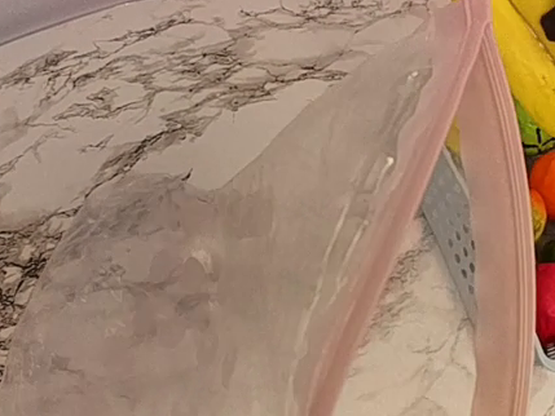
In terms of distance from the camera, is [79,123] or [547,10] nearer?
[547,10]

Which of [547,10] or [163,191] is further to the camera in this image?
[163,191]

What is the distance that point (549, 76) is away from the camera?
8.75 inches

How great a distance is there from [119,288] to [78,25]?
34.5cm

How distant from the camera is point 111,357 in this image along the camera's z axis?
1.009ft

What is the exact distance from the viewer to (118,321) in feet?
1.054

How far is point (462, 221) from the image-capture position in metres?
0.330

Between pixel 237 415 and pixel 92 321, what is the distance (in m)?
0.136

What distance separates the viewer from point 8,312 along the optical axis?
312 millimetres

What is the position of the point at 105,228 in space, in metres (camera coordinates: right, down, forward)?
(-0.148, 0.016, 0.356)

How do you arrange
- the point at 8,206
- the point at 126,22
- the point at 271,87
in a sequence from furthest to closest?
the point at 126,22 > the point at 271,87 > the point at 8,206

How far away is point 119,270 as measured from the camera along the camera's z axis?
340 millimetres

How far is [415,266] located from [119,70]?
1.194 ft

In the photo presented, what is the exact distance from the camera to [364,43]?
498mm

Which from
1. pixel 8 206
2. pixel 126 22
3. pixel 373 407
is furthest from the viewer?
pixel 126 22

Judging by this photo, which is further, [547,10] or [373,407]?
[373,407]

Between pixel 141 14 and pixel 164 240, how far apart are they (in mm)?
307

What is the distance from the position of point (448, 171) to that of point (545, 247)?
0.155m

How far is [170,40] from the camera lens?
46.9 centimetres

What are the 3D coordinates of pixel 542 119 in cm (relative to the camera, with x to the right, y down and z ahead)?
(16.7, -5.8, 23.8)

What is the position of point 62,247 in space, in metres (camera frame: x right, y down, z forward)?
(-0.185, 0.032, 0.344)

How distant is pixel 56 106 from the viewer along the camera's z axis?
0.412m

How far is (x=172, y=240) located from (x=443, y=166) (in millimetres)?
230
